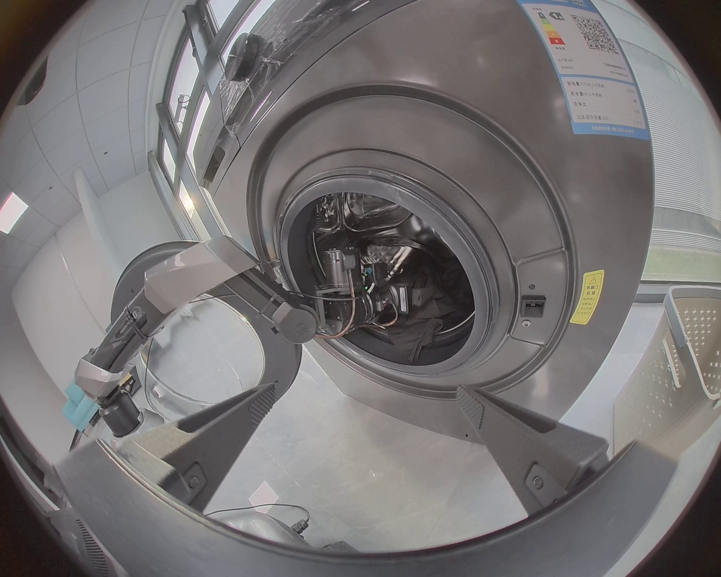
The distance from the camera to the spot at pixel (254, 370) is 37.2 cm.
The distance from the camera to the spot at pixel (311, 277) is 35.5 cm.
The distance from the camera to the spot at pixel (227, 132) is 18.3 cm.
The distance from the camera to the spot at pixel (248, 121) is 16.1 cm.
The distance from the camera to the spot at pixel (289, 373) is 41.2 cm.
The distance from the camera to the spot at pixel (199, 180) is 28.9 cm.
